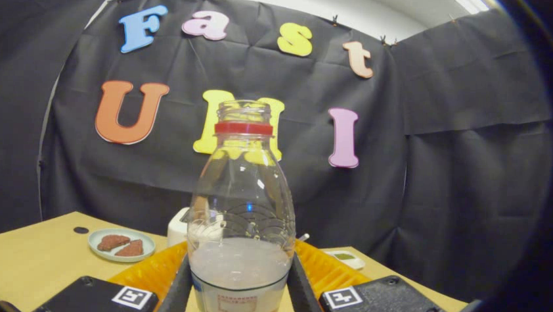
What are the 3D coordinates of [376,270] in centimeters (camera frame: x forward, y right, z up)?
(54.5, 34.3, -41.0)

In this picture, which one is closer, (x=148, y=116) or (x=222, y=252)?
(x=222, y=252)

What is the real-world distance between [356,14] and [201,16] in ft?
3.656

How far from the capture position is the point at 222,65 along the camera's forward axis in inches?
33.01

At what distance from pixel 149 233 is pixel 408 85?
1.570m

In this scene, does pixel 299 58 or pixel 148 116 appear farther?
pixel 299 58

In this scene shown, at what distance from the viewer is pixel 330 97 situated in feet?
3.165

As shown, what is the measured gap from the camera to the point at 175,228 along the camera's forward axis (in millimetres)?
388

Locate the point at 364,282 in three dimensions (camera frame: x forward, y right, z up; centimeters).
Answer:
(8.5, 4.8, -7.2)

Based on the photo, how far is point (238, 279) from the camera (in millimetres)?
89

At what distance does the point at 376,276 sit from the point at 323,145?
0.624 m

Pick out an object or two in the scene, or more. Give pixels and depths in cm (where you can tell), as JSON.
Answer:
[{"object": "clear plastic bottle", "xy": [241, 222]}, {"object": "small pale green plate", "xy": [122, 243], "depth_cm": 43.5}, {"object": "wooden table", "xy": [31, 260]}, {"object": "white cup", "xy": [177, 227], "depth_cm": 39.1}, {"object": "orange ridged coaster", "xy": [148, 270], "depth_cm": 8.3}]

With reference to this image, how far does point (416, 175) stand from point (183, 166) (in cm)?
112.0

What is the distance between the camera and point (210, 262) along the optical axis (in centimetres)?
9.0

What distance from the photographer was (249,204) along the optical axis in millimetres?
97

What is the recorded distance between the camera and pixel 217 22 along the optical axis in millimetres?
860

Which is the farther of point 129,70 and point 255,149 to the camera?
point 129,70

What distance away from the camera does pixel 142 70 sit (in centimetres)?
73.3
